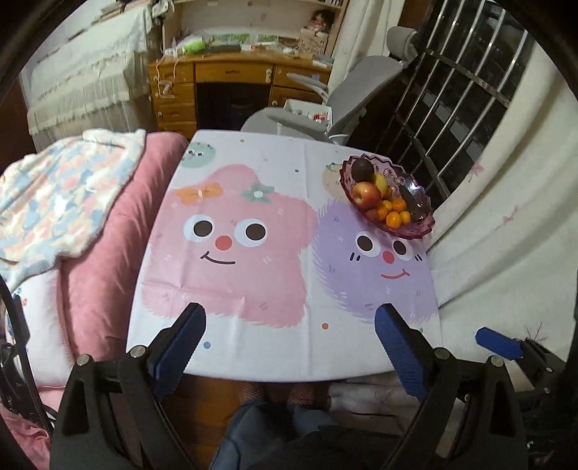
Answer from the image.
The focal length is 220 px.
What would you say the width of the red apple at 366,195 is?
Answer: 69 mm
Tell me the distance between the camera and the small orange fruit at 392,221.
Answer: 480 mm
Do you think the fruit bowl at 404,186 or the red apple at 366,195 is closer to the camera?
Answer: the red apple
